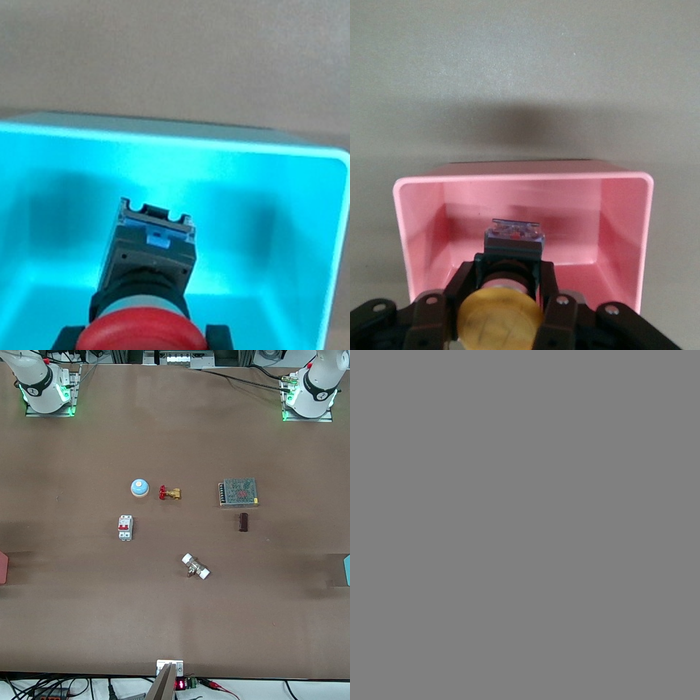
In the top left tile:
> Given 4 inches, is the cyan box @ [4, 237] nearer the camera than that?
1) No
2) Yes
1
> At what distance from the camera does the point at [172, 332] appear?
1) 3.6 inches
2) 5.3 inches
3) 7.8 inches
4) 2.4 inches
2
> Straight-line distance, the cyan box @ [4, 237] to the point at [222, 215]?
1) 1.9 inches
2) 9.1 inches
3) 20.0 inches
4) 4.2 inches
4
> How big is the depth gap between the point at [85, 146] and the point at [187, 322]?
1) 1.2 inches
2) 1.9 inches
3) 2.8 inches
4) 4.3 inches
4
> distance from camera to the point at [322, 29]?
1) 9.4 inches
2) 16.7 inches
1
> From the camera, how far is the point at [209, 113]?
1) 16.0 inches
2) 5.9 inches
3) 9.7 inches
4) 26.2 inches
3
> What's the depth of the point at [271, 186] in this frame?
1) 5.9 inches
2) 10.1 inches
2
